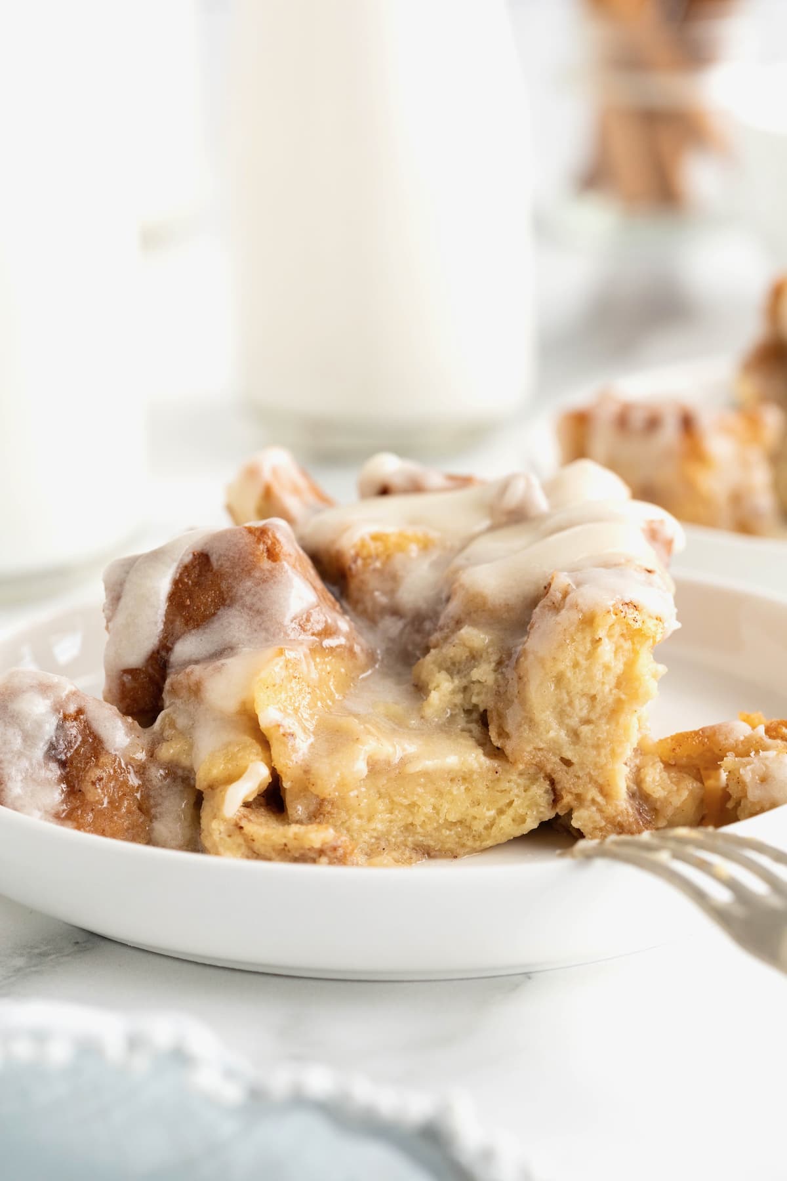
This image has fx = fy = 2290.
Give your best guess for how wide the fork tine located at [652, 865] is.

0.4 centimeters

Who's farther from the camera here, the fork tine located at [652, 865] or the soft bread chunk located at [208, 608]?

the soft bread chunk

